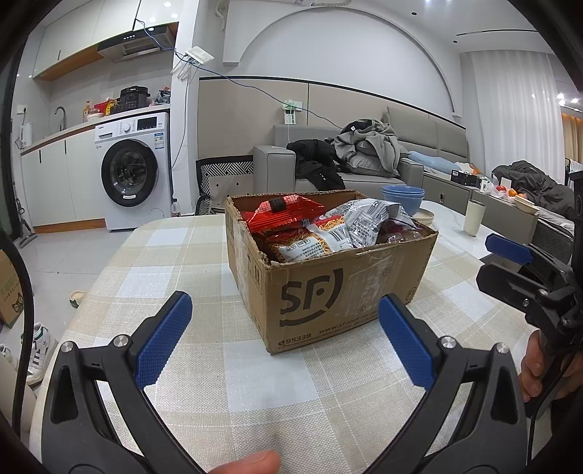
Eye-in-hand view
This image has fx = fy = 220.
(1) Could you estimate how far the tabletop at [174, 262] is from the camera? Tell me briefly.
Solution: Depth: 14.4 inches.
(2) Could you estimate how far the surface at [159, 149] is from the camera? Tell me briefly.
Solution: Depth: 68.7 inches.
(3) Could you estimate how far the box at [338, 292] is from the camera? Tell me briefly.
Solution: Depth: 8.2 inches.
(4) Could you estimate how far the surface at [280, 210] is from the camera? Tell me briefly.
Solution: Depth: 9.3 inches.
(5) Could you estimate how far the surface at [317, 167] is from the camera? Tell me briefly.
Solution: Depth: 77.9 inches.
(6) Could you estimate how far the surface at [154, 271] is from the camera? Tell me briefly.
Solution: Depth: 13.2 inches.
